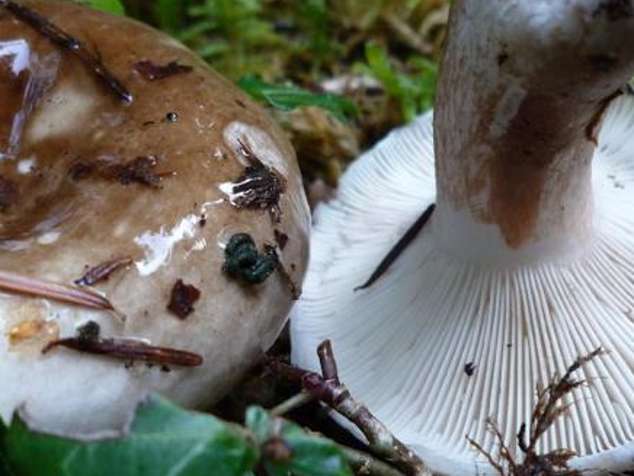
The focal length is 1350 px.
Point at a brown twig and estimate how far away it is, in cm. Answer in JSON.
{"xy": [122, 348], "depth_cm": 19.4}
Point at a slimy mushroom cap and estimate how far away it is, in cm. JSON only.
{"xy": [54, 204], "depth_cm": 21.6}
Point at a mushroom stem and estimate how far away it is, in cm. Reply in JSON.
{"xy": [547, 79], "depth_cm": 19.8}
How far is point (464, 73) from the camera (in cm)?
21.0
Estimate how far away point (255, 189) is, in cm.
21.3
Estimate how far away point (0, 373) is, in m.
0.188
